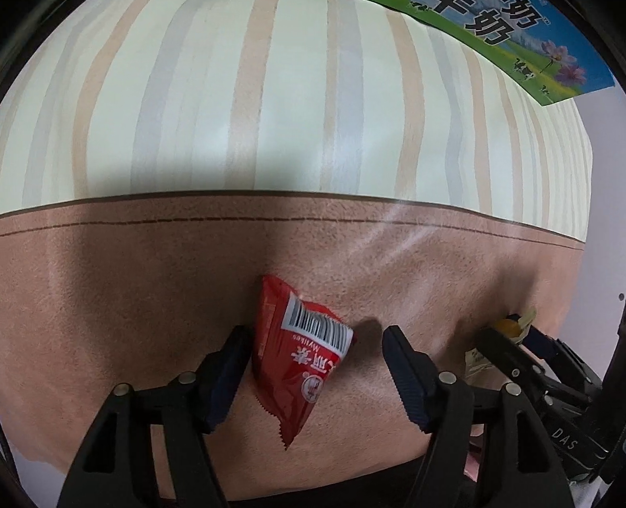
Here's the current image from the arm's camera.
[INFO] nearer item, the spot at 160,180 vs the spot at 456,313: The spot at 160,180
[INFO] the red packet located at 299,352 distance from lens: 8.1 cm
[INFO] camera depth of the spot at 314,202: 9.9 cm
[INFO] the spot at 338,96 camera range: 9.0 cm
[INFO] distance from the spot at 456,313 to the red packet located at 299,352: 10.5 cm
